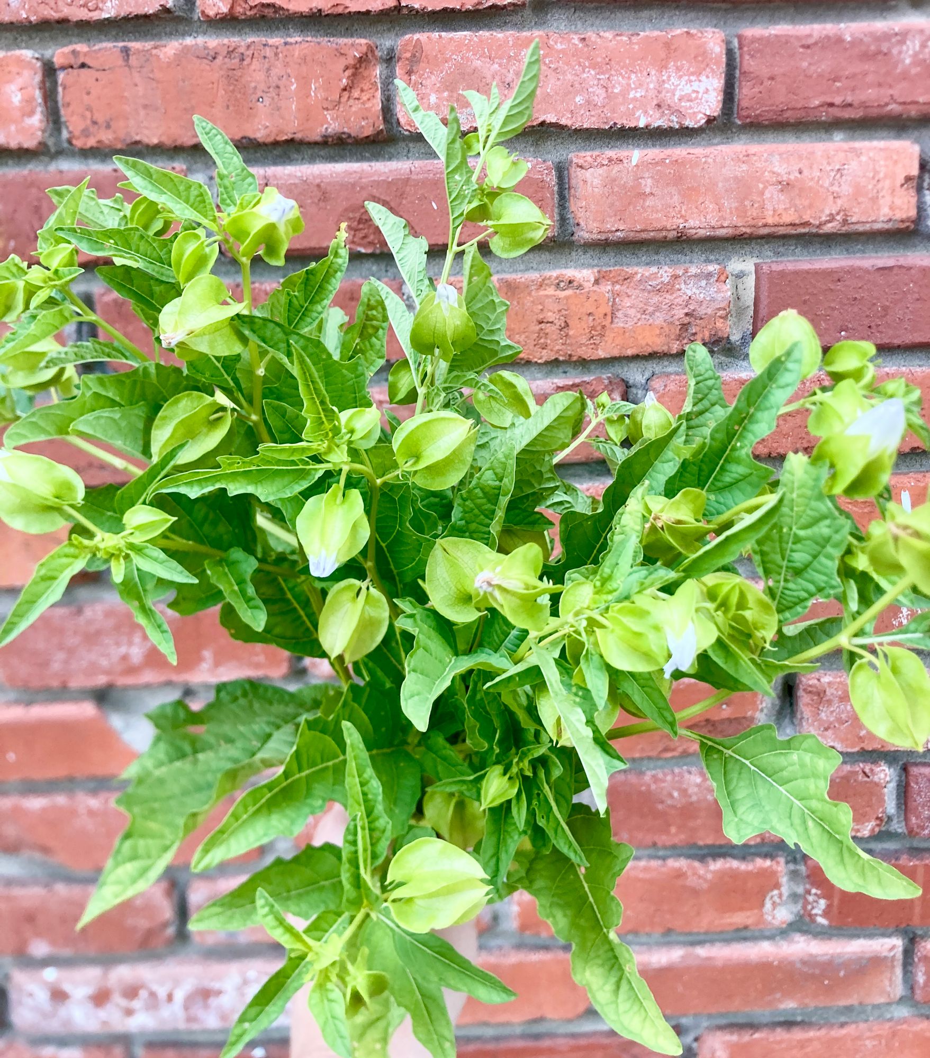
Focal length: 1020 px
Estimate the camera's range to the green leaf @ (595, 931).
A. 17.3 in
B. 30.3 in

A

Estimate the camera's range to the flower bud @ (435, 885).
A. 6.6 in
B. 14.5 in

B

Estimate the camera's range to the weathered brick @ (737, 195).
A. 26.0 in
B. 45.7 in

A

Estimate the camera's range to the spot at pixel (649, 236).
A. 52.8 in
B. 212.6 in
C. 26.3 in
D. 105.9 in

C

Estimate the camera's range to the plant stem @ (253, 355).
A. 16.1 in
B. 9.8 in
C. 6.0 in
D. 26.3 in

A

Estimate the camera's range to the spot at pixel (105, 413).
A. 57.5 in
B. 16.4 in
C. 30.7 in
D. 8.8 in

B

